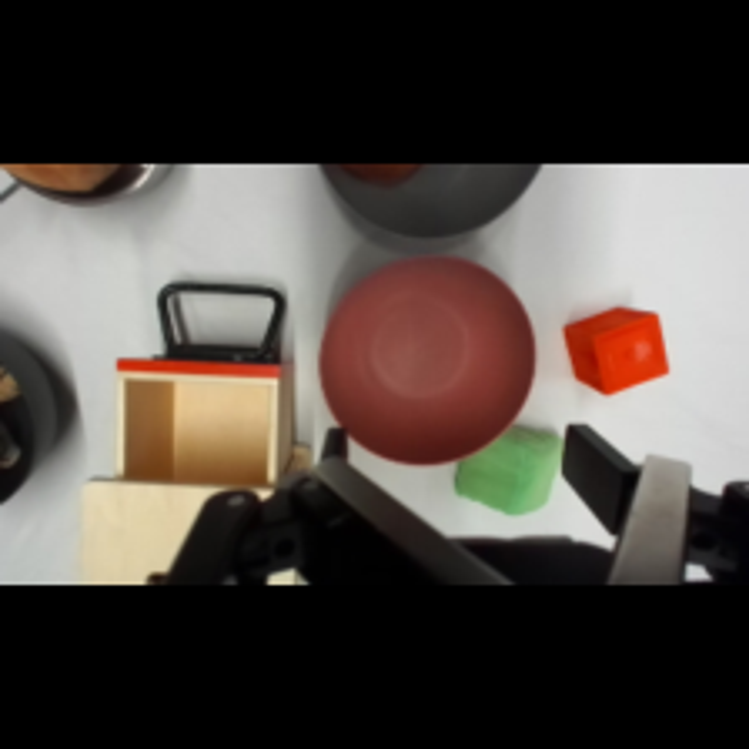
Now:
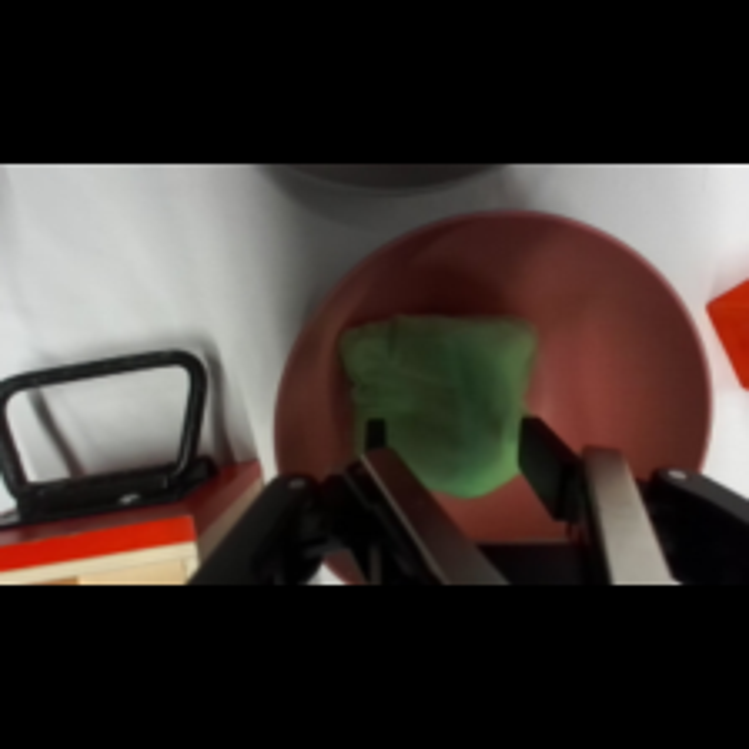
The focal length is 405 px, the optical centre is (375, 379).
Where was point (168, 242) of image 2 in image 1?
[274, 227]
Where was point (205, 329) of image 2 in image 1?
[283, 280]
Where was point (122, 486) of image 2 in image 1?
[229, 353]
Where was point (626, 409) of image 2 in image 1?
[502, 370]
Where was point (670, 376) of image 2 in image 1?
[521, 354]
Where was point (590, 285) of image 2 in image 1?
[493, 300]
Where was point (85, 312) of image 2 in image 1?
[217, 255]
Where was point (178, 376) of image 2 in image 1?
[267, 303]
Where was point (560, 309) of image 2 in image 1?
[479, 310]
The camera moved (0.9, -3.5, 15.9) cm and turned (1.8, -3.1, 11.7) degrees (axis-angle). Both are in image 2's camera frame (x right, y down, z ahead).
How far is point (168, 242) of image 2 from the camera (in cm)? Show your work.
In image 1: (274, 227)
Lens distortion: small
Without the rotation = (274, 227) rotated by (-1.8, 3.1, -11.7) degrees = (271, 264)
Disparity in x = 271 − 168 = 103 px
Pixels from centre = 271 − 375 = -104 px
Depth = (focal length × move right − pixels from centre × move ahead) ÷ disparity = (405 × 0.9 − (-104) × 15.9) ÷ 103 = (364.5 − (-1653.6)) ÷ 103 = 2018.1 ÷ 103 = 19.6 cm
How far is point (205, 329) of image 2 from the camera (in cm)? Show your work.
In image 1: (283, 280)
Lens distortion: small
Without the rotation = (283, 280) rotated by (-1.8, 3.1, -11.7) degrees = (290, 312)
Disparity in x = 290 − 205 = 85 px
Pixels from centre = 290 − 375 = -85 px
Depth = (focal length × move right − pixels from centre × move ahead) ÷ disparity = (405 × 0.9 − (-85) × 15.9) ÷ 85 = (364.5 − (-1351.5)) ÷ 85 = 1716 ÷ 85 = 20.2 cm
